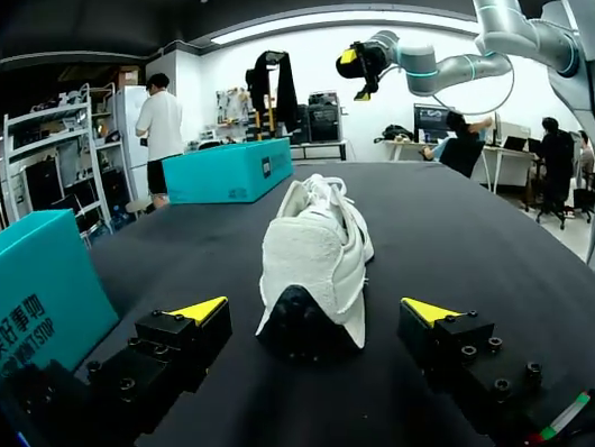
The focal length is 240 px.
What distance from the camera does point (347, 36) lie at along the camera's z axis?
8.250ft

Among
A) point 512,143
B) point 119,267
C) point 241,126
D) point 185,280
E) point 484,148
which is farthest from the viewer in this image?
point 241,126

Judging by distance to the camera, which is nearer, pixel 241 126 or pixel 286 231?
pixel 286 231

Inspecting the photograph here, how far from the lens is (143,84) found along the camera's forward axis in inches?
110.34

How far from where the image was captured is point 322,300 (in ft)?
0.466

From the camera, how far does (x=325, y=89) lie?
9.416 feet

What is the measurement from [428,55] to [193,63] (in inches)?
155.49

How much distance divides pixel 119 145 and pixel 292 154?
2.395 meters

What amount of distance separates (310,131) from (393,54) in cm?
236.3

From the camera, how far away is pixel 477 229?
329mm

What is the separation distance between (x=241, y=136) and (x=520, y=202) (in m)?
4.285

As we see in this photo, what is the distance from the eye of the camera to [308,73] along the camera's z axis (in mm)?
2849

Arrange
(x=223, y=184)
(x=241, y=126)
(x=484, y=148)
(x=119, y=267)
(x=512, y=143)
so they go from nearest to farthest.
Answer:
1. (x=119, y=267)
2. (x=223, y=184)
3. (x=512, y=143)
4. (x=484, y=148)
5. (x=241, y=126)

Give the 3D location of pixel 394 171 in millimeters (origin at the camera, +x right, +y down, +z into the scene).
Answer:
(358, -192, 811)

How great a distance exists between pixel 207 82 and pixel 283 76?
1.903 metres

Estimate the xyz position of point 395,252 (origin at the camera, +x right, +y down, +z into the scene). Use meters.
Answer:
(0.136, 0.041, 0.309)

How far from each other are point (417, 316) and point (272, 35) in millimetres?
3928

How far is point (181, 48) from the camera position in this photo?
2.632m

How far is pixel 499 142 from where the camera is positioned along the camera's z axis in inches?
88.78

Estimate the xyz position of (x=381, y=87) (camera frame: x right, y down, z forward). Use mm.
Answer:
(1101, -1836, 2671)

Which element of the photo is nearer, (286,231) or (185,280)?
(286,231)

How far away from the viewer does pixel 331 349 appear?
175mm

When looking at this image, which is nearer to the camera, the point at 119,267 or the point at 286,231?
the point at 286,231
